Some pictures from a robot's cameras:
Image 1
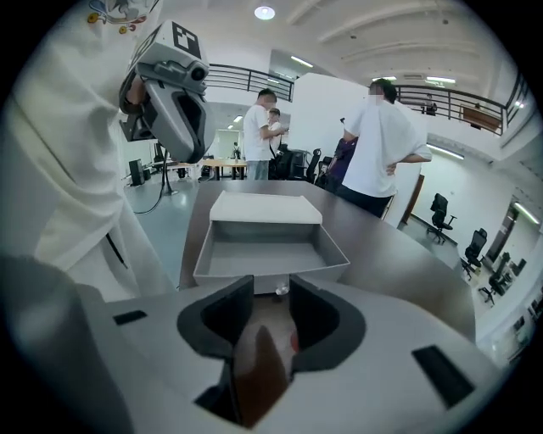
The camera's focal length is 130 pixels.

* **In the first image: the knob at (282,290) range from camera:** 171 millimeters
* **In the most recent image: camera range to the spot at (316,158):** 2549 millimeters
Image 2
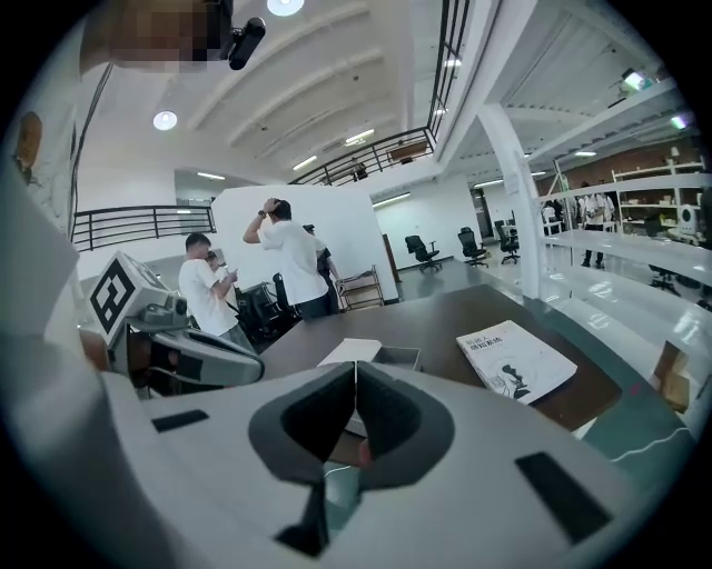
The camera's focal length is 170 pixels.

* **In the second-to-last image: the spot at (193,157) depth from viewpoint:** 100 millimeters
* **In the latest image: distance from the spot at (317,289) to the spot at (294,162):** 5414 millimeters
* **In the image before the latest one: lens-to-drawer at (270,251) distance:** 275 millimeters
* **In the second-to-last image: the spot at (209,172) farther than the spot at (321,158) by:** 858 millimeters
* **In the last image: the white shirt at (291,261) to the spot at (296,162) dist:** 5229 millimeters
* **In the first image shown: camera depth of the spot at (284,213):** 297 millimeters
